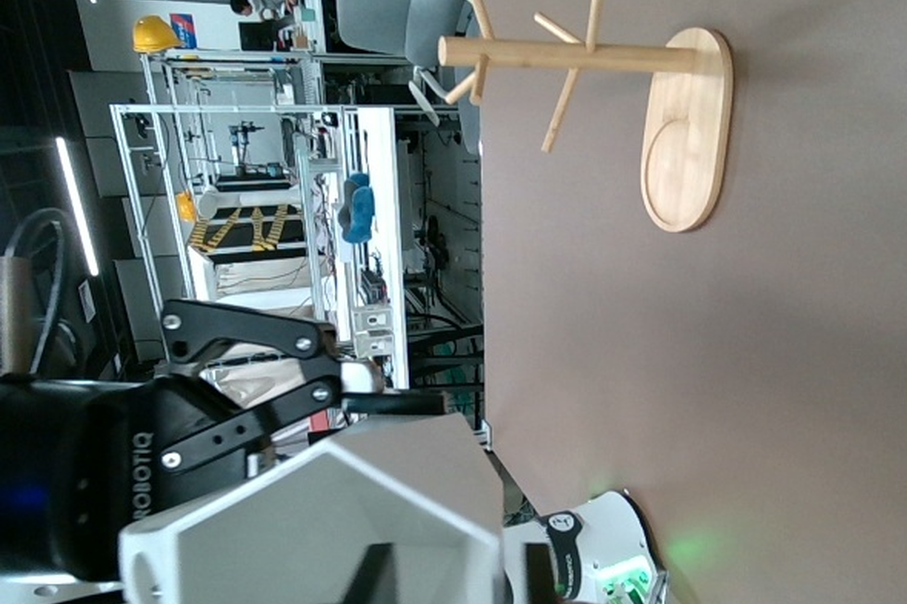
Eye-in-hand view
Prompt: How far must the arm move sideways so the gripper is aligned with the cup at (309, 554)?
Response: From here, 0.041 m left.

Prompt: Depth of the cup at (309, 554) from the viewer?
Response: That's 0.166 m.

